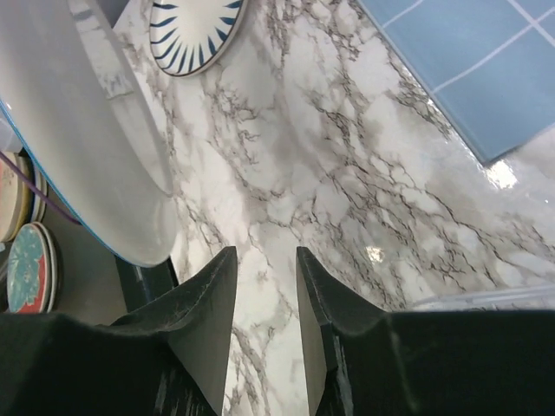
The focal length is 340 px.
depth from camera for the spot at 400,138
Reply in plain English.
The camera sees the spot at 400,138 at a depth of 30.3 cm.
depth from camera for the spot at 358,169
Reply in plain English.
The camera sees the spot at 358,169 at a depth of 32.5 cm.
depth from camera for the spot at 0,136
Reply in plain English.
The camera sees the spot at 0,136 at a depth of 45.2 cm.
